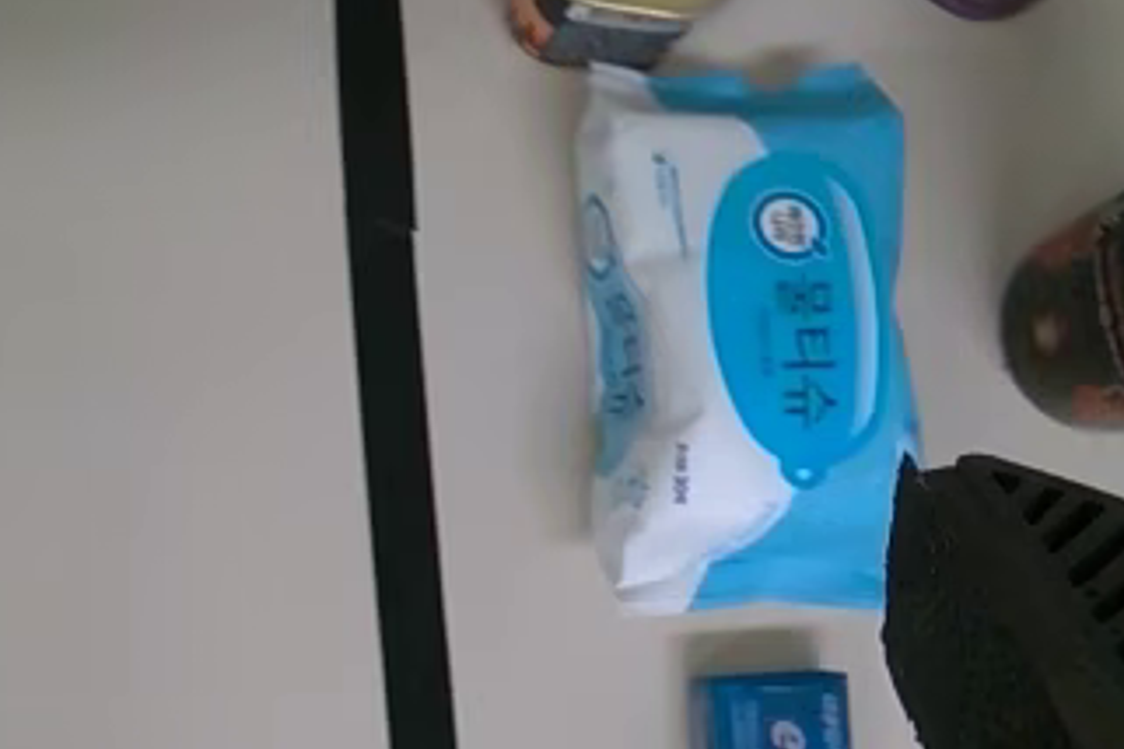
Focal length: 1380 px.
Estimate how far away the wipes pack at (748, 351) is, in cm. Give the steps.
Real size ≈ 14.3 cm
Edges: (738, 80), (759, 601)
Size in pixels = √((759 − 738)² + (601 − 80)²) = 521 px
Depth = focal length × real size ÷ size in pixels = 1380 × 14.3 ÷ 521 = 37.9 cm
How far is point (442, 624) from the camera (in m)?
0.369
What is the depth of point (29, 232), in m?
0.361
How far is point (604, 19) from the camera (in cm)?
36.0
